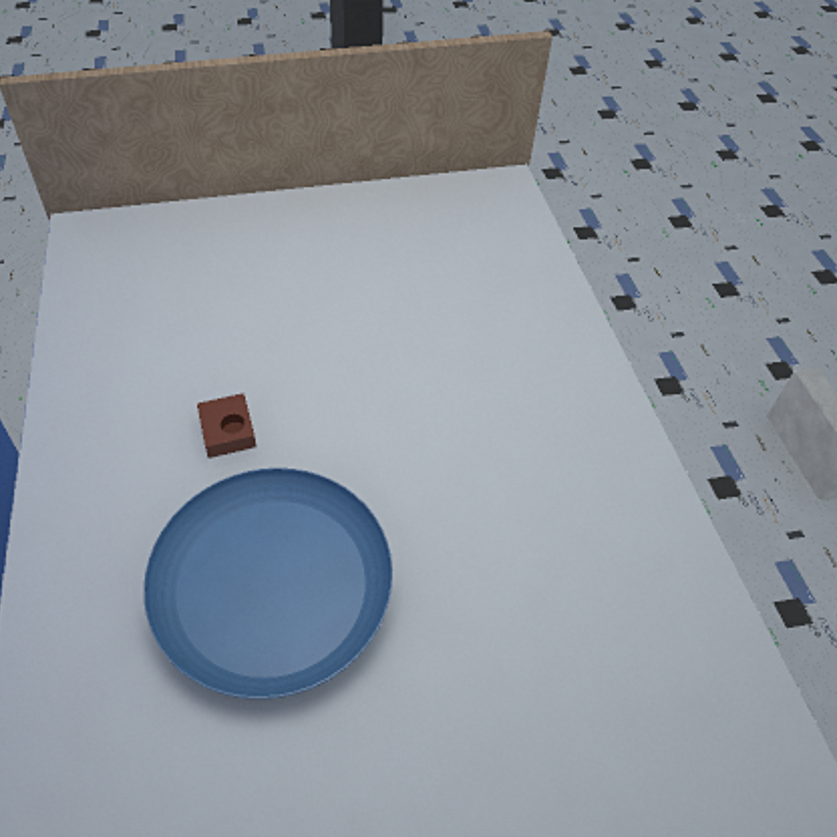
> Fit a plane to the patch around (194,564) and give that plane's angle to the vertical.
About 89°
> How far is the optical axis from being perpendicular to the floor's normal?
About 53°
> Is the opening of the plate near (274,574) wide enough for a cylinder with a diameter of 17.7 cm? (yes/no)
Yes
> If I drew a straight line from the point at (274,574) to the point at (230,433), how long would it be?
About 19.3 cm
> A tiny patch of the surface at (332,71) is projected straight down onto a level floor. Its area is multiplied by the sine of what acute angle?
About 0°
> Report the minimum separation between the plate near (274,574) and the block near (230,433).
About 5.4 cm
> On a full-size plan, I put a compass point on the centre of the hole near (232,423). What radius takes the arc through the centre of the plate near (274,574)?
About 21.4 cm
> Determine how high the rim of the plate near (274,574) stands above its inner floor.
About 2.7 cm
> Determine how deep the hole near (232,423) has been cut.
About 1.7 cm
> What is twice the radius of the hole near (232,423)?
About 3.1 cm
